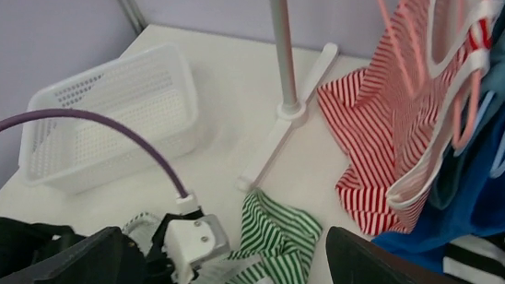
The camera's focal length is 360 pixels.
Operator: Depth of the teal garment @ (499, 79) from the viewer?
Robot: 23.6 cm
Operator: By how much, and which way, is the teal garment @ (499, 79) off to the side of the gripper?
Robot: right by 18.2 cm
Operator: Say how far the tool tip is from the cloth @ (280, 234).
Robot: 39.7 cm
Operator: Give me the range from the camera to the blue fabric @ (483, 208).
Robot: 33.8 cm
